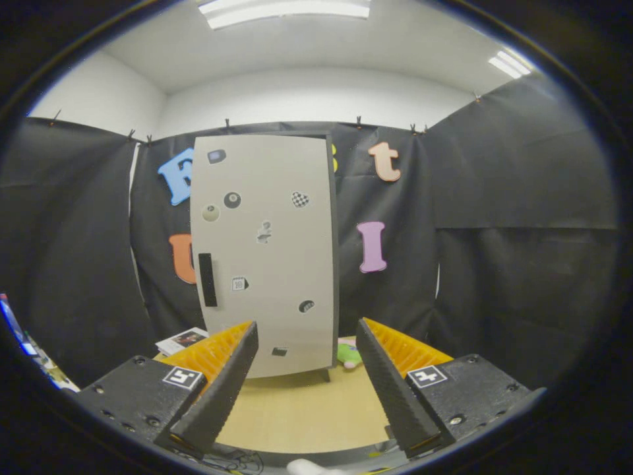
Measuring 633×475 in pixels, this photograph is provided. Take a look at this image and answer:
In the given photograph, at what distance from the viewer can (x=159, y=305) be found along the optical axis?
95.6 cm

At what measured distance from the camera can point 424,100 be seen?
3.724ft

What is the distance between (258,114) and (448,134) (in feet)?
3.75

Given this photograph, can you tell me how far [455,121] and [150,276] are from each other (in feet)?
6.44

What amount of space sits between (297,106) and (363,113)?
43.2cm

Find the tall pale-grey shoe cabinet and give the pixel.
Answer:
[267, 251]

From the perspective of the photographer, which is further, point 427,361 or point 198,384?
point 427,361

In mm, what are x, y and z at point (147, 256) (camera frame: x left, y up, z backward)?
(982, -130, -943)

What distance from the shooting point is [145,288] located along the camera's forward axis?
3.109ft

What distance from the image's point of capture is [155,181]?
3.280 ft

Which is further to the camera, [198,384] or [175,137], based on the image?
[175,137]

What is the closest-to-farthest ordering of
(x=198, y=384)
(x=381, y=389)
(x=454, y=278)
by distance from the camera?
(x=198, y=384) < (x=381, y=389) < (x=454, y=278)

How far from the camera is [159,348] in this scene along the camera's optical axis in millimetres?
614

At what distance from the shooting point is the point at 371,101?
1127 millimetres

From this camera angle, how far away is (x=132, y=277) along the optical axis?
0.88 m

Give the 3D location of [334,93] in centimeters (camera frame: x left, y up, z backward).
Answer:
(-14.9, 112.9, -111.9)

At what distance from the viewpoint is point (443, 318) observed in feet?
3.32

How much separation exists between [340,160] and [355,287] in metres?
0.81
